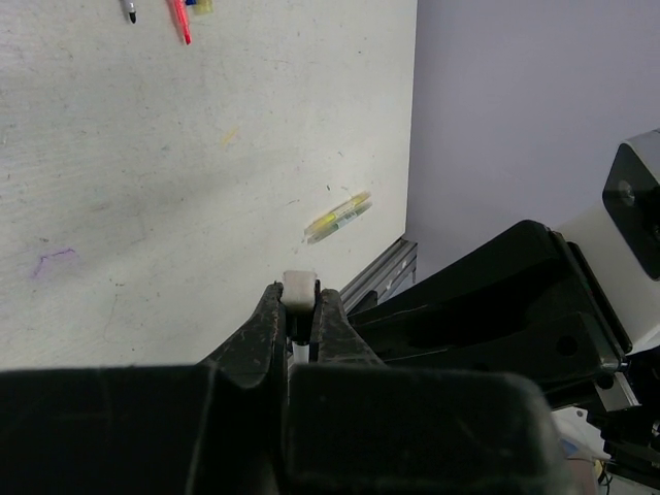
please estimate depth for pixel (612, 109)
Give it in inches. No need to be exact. 22 in.
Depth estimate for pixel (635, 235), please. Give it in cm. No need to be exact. 15 cm.
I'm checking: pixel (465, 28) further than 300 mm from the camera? Yes.
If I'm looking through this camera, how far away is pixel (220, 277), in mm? 350 mm.
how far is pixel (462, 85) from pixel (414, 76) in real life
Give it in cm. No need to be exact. 8 cm.
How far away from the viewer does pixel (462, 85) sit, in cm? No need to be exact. 65 cm.
